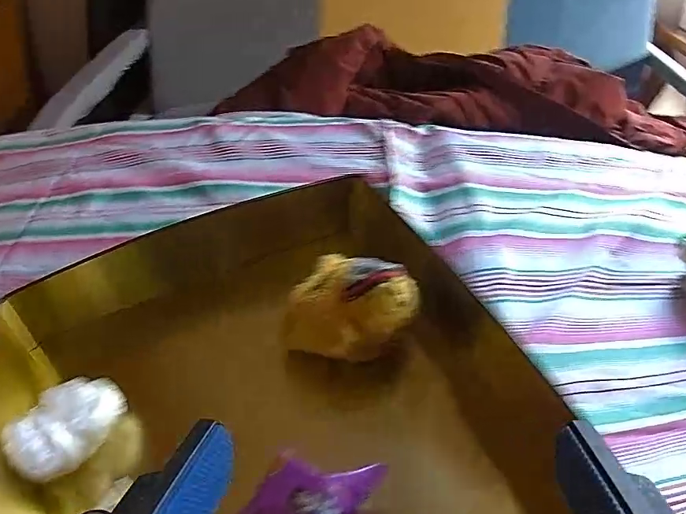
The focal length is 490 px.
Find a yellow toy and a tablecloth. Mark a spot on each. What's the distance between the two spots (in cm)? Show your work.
Yellow toy: at (347, 308), depth ≈ 25.5 cm
Tablecloth: at (561, 229), depth ≈ 38.6 cm
Difference in the image plane ≈ 17.5 cm
Depth difference = 38.6 − 25.5 = 13.1 cm
Straight-line distance = √(difference in the image plane² + depth difference²) = √(17.5² + 13.1²) = 21.9 cm
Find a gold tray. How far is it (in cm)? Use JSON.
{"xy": [482, 323], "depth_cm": 25.3}
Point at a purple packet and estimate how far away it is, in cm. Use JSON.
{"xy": [309, 504], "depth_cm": 18.3}
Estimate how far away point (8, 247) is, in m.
0.335
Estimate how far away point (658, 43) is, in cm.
109.6
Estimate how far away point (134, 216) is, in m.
0.367
